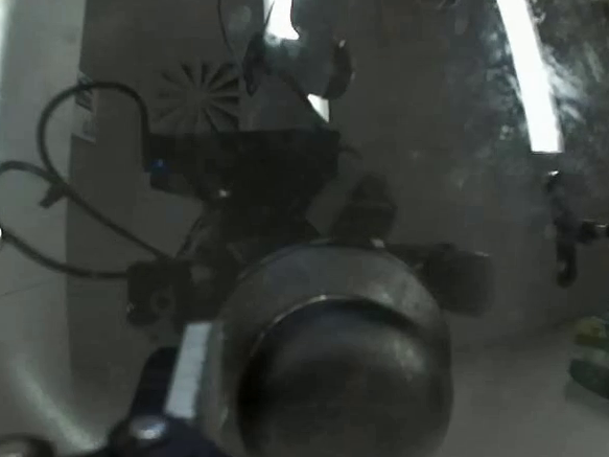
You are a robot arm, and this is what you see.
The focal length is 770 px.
In the depth comparison of the spot at pixel (359, 423) and the spot at pixel (150, 426), the closer one is the spot at pixel (150, 426).
Taking depth into account, the black knob at (346, 390) and the spot at pixel (359, 423) are 0.7 cm apart.
The spot at pixel (194, 407) sits 12.2 cm from the camera.
